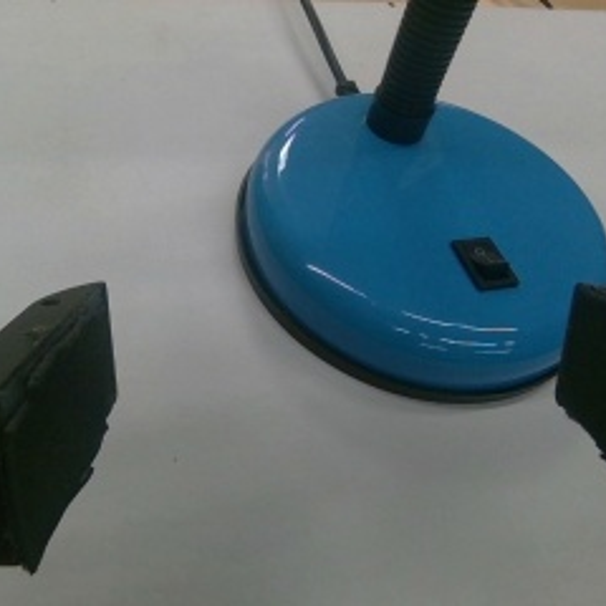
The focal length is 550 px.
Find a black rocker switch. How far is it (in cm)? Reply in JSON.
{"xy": [481, 261], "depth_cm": 17.7}
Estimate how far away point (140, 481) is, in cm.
14.5
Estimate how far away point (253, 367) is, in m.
0.172
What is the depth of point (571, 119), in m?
0.292
